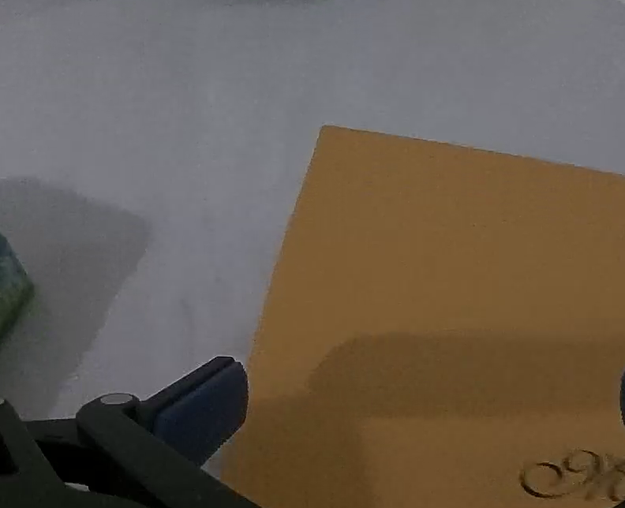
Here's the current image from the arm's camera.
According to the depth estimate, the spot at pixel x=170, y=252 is 261 millimeters from the camera.
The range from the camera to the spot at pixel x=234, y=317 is 241 millimeters.
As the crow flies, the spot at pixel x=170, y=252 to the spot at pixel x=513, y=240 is 148 millimeters.
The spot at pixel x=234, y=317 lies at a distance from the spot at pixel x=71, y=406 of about 79 millimeters.
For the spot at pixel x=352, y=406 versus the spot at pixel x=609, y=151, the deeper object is the spot at pixel x=609, y=151.
